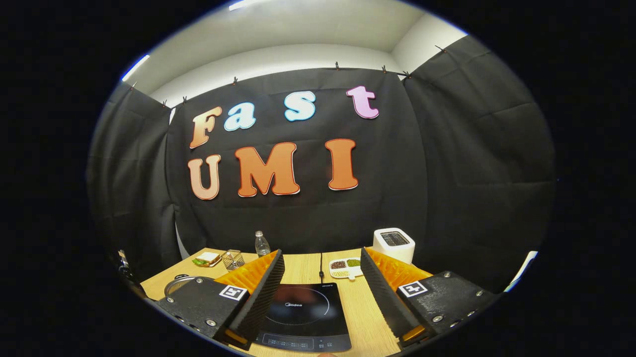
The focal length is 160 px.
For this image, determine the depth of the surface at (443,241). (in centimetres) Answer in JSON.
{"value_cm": 68.5}
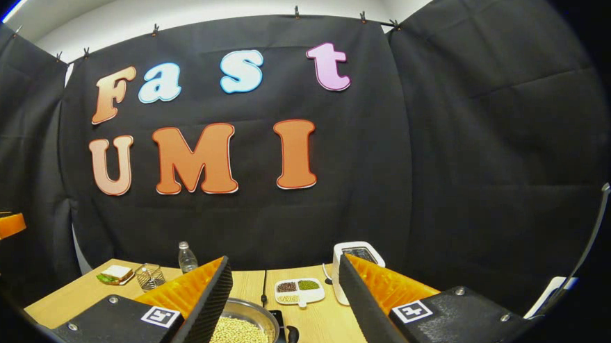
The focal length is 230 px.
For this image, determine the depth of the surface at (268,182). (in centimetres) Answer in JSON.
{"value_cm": 90.0}
